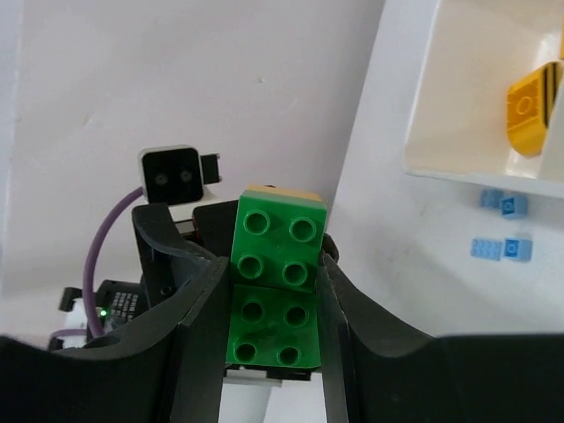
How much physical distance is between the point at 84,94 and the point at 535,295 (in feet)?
2.218

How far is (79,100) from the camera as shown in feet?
2.131

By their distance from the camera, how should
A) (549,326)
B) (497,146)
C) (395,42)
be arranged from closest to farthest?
(549,326) → (497,146) → (395,42)

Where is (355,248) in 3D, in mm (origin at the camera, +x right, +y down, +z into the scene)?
(110, 56, 593)

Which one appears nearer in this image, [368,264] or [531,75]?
[531,75]

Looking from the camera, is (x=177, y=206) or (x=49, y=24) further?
(x=49, y=24)

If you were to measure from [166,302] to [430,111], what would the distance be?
0.894 ft

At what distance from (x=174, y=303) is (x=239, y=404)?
3.095 feet

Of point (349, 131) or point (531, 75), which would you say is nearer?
point (531, 75)

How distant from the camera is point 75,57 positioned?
0.631 metres

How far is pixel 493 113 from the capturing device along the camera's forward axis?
12.21 inches

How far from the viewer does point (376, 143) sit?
58.0cm

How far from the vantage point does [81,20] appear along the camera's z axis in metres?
0.619

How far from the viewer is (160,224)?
240 mm

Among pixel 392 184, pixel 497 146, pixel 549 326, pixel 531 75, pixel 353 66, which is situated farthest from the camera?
pixel 353 66

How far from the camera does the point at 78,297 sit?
19.92 inches

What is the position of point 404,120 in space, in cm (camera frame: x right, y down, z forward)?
(15.9, -11.8, 50.8)

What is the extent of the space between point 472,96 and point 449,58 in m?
0.035

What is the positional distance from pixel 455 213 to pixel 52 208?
645mm

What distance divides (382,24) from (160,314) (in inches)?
25.98

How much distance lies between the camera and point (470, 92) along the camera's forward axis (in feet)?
1.002

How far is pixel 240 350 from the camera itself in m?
0.144

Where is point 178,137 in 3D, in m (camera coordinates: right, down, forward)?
(-0.182, -0.130, 0.698)
